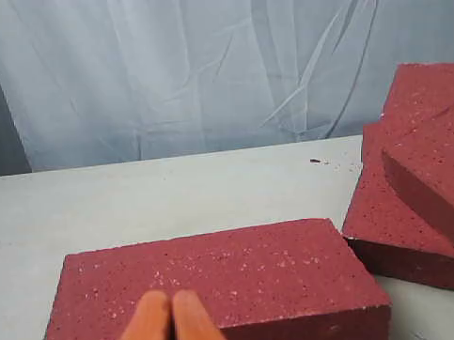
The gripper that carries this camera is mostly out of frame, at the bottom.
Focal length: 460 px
The distance from the fingertips to the lone brick seen at column 225, row 283 is 23.6 cm.
